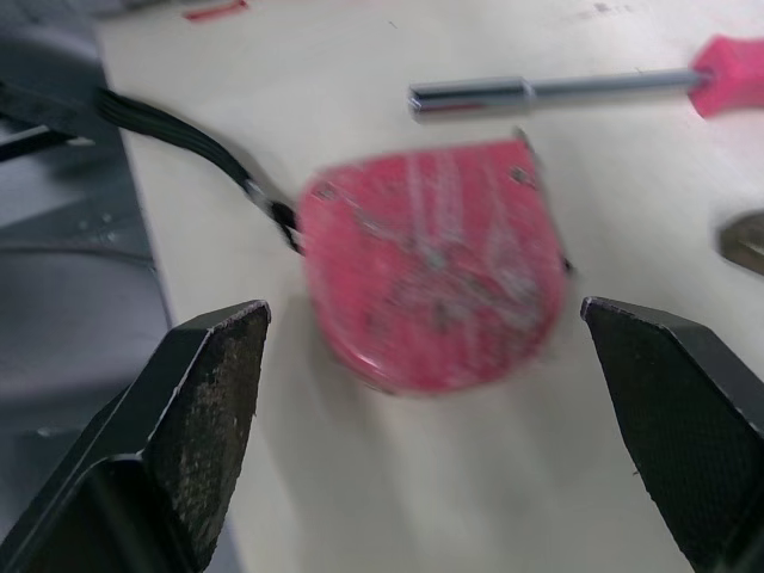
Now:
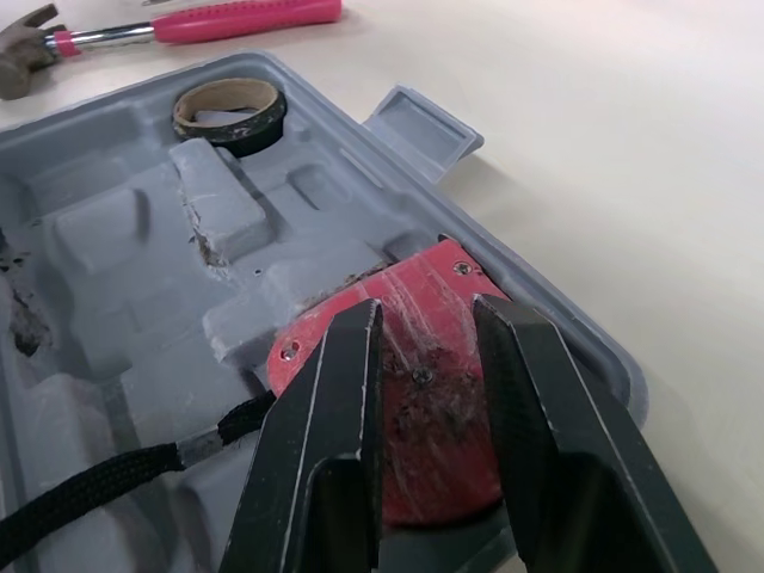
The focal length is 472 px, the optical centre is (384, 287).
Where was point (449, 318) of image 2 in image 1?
moved
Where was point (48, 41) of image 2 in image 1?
out of view
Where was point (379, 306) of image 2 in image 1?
on the gripper
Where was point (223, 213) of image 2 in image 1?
out of view
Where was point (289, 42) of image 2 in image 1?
out of view
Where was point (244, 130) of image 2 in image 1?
out of view
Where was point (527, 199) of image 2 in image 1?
out of view
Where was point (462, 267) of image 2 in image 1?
moved
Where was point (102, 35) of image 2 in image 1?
out of view
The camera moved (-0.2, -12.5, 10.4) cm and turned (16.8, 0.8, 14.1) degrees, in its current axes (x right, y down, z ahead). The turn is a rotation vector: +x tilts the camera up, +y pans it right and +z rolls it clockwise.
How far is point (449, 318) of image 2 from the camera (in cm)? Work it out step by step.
Match in image 1: it moved, so can't triangulate
Estimated depth ~ 10.3 cm
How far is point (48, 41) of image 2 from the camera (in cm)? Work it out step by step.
Match in image 1: out of view, so can't triangulate
Estimated depth ~ 23.7 cm
